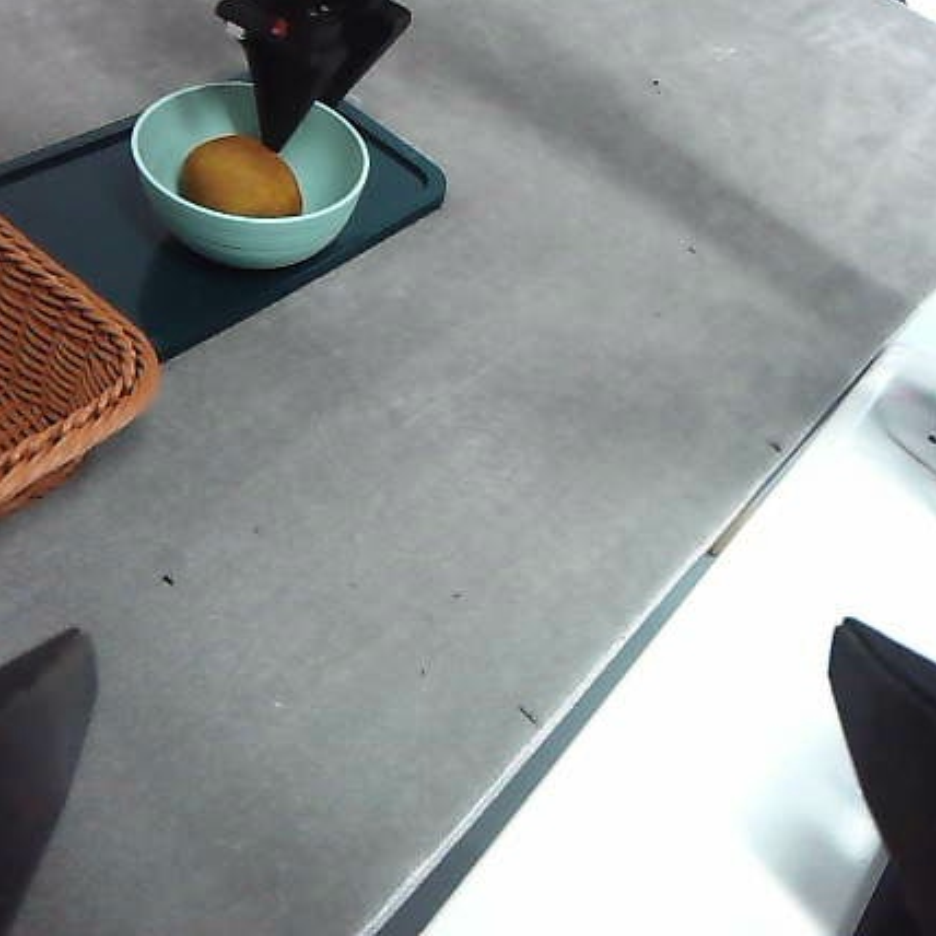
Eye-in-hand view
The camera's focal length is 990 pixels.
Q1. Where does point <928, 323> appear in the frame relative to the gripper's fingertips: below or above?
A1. In the frame, point <928, 323> is above the gripper's fingertips.

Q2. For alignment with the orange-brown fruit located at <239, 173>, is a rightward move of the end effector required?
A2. no

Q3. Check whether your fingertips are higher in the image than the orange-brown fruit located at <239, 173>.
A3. No.

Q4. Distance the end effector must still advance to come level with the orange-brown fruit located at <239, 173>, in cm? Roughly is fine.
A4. I'd say 43 cm.

